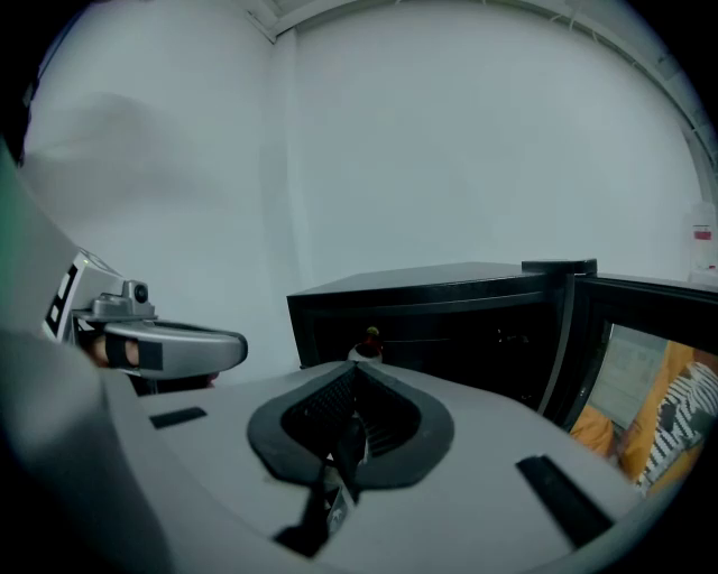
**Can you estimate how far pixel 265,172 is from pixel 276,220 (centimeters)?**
21.9

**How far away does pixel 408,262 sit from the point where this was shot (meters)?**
0.509

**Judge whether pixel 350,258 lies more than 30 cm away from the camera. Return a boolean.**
true

